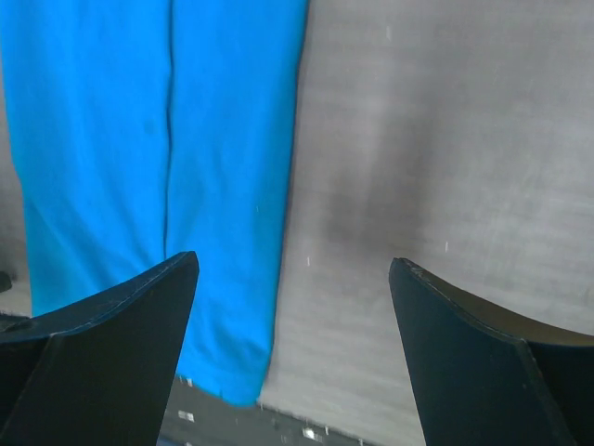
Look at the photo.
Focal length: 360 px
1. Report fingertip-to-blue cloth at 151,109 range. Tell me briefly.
Close to 13.7 centimeters.
